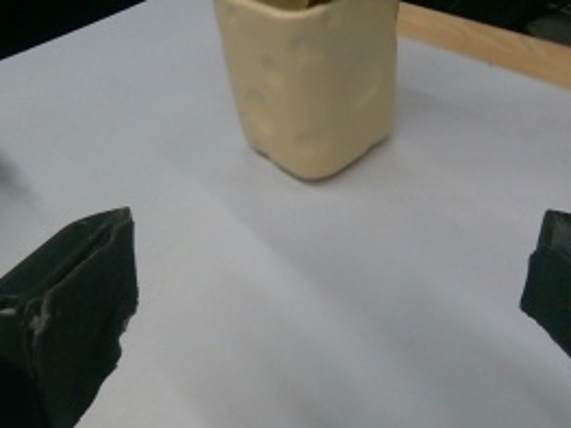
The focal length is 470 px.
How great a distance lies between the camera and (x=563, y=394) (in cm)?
19.2

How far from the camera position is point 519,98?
1.098ft

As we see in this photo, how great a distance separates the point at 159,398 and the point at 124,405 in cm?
1.6

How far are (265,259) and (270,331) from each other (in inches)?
1.76

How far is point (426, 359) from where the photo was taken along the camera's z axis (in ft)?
0.686

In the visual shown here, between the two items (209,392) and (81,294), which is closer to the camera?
(81,294)

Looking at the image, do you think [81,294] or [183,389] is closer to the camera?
[81,294]

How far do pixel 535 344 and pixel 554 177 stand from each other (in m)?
0.116

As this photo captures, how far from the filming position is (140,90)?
1.345 feet

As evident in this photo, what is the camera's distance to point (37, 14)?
3.318ft

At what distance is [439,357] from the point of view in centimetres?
20.9

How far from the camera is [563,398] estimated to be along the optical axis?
0.191 m

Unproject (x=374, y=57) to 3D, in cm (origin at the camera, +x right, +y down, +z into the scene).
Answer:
(4.9, -8.7, 26.1)

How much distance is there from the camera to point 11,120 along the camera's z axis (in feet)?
1.322

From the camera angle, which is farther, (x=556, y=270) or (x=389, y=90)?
(x=389, y=90)

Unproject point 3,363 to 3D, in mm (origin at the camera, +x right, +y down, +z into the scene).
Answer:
(-37, 20, 62)

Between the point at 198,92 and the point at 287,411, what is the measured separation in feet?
0.912
